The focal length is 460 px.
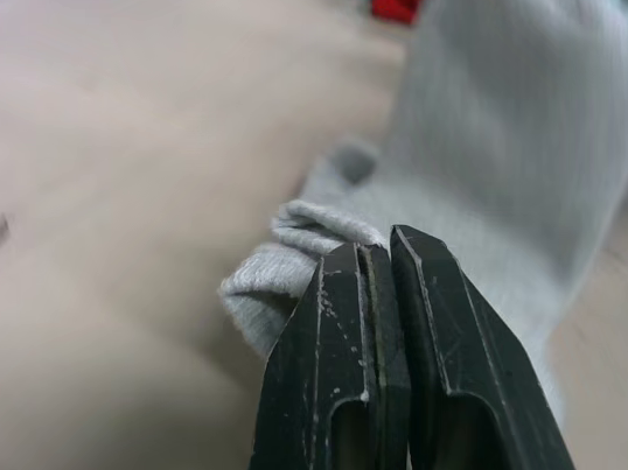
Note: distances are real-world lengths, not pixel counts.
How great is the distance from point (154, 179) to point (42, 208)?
0.047m

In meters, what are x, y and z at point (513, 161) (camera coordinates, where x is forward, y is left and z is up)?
(0.127, -0.056, 0.021)

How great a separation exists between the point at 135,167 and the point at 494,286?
170mm

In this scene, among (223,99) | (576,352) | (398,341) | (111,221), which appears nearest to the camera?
(398,341)

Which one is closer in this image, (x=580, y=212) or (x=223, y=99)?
(x=580, y=212)

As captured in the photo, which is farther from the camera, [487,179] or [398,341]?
[487,179]

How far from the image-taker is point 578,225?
0.124 metres

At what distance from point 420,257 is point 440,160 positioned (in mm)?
71

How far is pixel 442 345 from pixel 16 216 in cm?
19.3

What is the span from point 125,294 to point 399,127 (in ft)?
0.354

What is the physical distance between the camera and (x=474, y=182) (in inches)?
5.24

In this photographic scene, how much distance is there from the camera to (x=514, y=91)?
0.123 m

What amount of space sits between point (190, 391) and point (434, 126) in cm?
10.4

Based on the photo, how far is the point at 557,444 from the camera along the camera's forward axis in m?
0.052

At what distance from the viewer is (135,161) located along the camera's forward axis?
0.738 feet

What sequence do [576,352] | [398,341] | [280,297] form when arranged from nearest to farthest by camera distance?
[398,341]
[280,297]
[576,352]

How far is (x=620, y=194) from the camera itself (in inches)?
4.75

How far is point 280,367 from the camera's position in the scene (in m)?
0.062

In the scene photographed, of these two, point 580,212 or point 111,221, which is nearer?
point 580,212

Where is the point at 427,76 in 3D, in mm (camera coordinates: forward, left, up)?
(134, -34, 47)

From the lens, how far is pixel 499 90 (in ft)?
0.410

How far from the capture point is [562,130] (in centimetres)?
11.9

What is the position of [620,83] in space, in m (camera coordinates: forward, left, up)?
(0.110, -0.077, 0.038)
